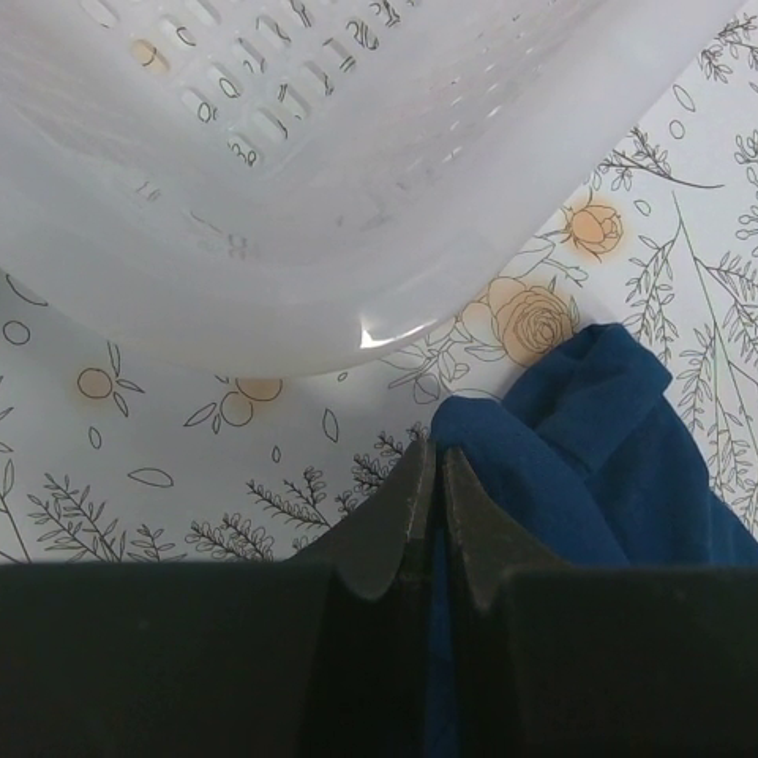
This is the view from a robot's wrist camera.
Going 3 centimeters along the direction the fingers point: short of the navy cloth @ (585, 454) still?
no
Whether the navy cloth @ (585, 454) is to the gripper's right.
yes
